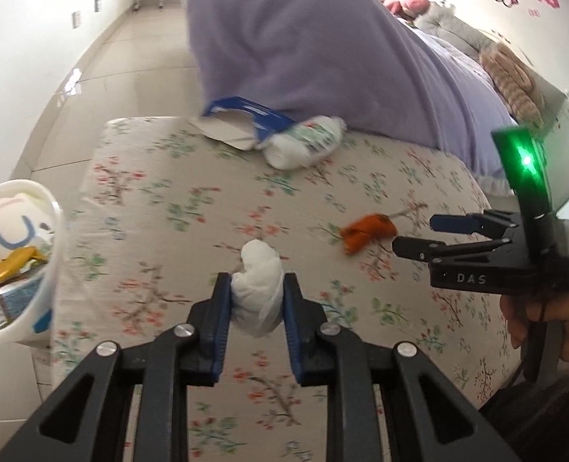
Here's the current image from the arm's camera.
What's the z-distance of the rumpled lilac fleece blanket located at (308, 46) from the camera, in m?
0.247 metres, roughly.

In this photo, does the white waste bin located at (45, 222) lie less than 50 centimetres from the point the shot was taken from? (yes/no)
Yes

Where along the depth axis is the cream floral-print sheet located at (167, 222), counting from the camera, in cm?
The depth is 19.3 centimetres.

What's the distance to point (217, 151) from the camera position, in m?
It's about 0.248 metres away.

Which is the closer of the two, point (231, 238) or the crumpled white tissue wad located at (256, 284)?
The crumpled white tissue wad located at (256, 284) is closest.

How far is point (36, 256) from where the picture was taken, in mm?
That's 187 millimetres.

